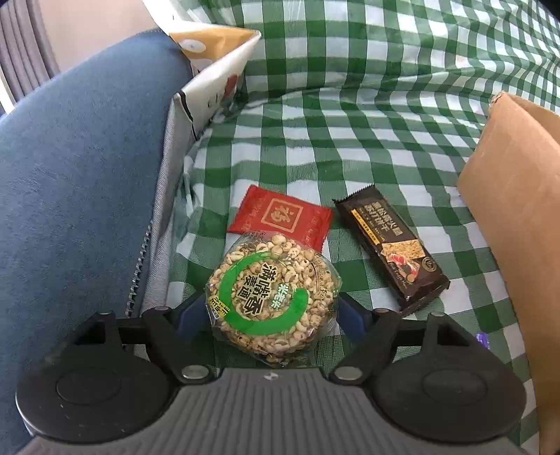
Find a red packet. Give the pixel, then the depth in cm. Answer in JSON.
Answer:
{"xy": [280, 217], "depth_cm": 21.7}

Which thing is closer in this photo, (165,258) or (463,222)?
(165,258)

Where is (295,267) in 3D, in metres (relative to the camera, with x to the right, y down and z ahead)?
(0.013, 0.019, 0.150)

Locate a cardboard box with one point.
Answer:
[515, 217]

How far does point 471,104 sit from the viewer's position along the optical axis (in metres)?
0.345

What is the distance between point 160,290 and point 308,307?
0.108 metres

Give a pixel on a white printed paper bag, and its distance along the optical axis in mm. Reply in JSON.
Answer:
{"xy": [217, 77], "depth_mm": 229}

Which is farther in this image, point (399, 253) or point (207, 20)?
point (207, 20)

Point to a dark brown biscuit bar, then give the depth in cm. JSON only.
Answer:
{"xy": [392, 245], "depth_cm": 18.9}

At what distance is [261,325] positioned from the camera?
13.3 cm

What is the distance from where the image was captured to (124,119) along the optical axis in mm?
155

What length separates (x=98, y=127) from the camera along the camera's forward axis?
13.3 cm

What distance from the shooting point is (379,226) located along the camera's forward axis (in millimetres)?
201

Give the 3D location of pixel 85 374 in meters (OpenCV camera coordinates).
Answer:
(-0.051, 0.038, 0.049)

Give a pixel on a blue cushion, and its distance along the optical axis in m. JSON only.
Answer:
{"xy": [77, 175], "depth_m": 0.111}

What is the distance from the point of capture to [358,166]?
0.263 metres

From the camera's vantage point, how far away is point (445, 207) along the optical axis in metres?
0.232

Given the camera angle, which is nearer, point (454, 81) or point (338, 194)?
point (338, 194)

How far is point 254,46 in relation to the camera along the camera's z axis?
238 millimetres

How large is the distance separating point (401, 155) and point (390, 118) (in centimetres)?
9.9

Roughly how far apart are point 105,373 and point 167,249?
0.153 m

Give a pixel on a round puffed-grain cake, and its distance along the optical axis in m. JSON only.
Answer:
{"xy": [273, 298], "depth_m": 0.139}

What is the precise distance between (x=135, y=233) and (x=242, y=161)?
0.457 ft
